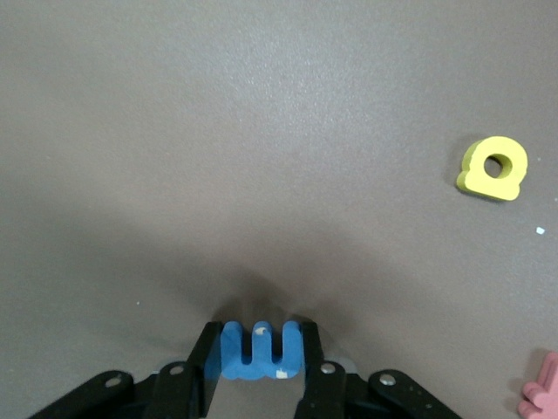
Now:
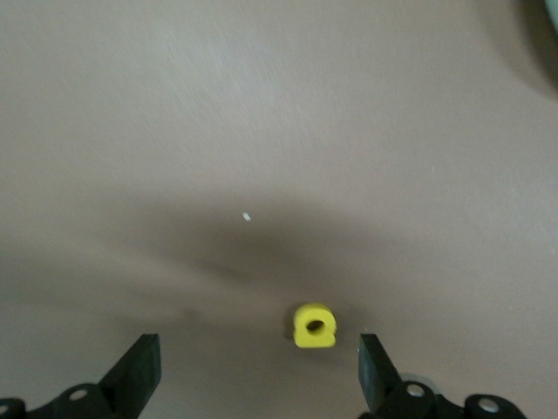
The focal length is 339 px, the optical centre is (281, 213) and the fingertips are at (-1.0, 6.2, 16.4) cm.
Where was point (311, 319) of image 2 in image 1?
[493, 154]
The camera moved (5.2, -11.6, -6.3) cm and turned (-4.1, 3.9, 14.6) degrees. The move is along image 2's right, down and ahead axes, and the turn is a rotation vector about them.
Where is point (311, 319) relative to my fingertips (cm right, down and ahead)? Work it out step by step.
Same point in image 1: (493, 154)
Lens distortion: small
Without the rotation = (493, 154) rotated by (4.1, -3.9, -14.6) degrees = (442, 83)
Parallax in y = 83 - 319 = -236 px
Pixels from centre = 83 - 213 = -130 px
Depth = (focal length · move down - pixels from centre · move ahead) / parallax = (339 · (-11.6) - (-130) · (-6.3)) / (-236) = (-3932.4 - 819) / (-236) = -4751.4 / (-236) = 20.1 cm
Right of the camera = (x - centre x) · depth / focal length = (311 - 281) · 20.1 / 339 = 1.8 cm
Down from the camera = (y - centre y) · depth / focal length = (319 - 213) · 20.1 / 339 = 6.3 cm
Offset = (right, down, depth) - fingertips = (1.8, 6.3, 20.1) - (-1.0, 6.2, 16.4) = (2.8, 0.1, 3.7) cm
Between the fingers? no
